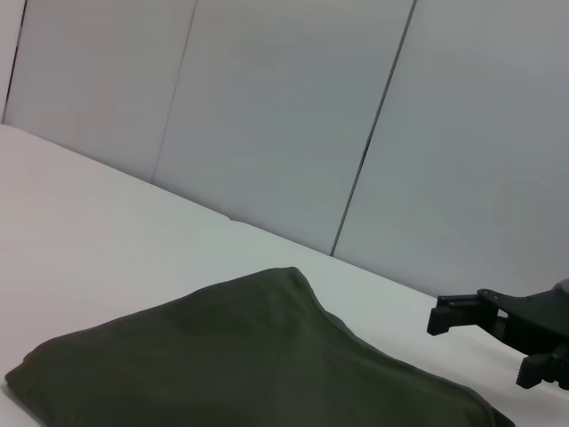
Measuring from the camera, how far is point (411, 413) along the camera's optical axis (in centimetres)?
43.1

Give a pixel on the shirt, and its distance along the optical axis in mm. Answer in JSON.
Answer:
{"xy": [249, 356], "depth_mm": 453}

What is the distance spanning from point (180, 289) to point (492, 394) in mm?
324

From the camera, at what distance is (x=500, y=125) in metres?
0.791

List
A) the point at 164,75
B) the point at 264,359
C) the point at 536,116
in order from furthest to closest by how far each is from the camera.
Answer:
1. the point at 164,75
2. the point at 536,116
3. the point at 264,359

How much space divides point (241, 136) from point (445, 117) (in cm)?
34.4

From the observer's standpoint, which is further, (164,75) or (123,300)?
(164,75)

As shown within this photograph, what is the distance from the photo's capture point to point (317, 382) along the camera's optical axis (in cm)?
44.5

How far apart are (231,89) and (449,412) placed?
2.207 feet

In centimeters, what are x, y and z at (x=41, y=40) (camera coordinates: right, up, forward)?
(-47.5, 35.5, 109.7)

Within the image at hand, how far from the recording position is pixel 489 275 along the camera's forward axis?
813 millimetres

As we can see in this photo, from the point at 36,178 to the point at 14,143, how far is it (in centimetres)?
23.5

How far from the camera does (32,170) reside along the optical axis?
0.866 meters

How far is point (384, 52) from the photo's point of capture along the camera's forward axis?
84.3cm

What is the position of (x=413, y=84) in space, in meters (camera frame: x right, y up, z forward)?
(0.206, 0.203, 0.831)

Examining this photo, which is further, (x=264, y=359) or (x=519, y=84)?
(x=519, y=84)

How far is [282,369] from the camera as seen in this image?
17.62 inches

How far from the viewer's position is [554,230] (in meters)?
0.777
